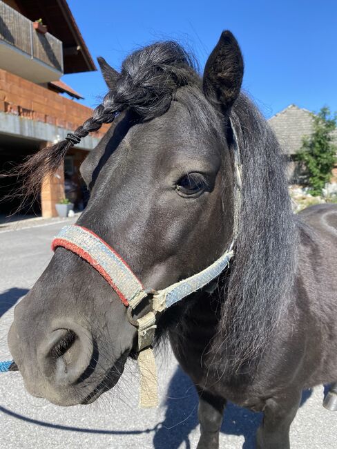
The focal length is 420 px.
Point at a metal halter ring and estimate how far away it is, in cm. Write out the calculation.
Location: (130, 309)
Opposite edges: (129, 322), (153, 289)
Apparent size = √((153 - 129)² + (322 - 289)²) = 41 px
True size ≈ 5.0 cm
Distance = focal length × true size / apparent size = 420 × 5.0 / 41 = 51.2 cm
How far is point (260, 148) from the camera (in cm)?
64.2
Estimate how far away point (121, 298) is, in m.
0.508
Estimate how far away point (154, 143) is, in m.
0.549
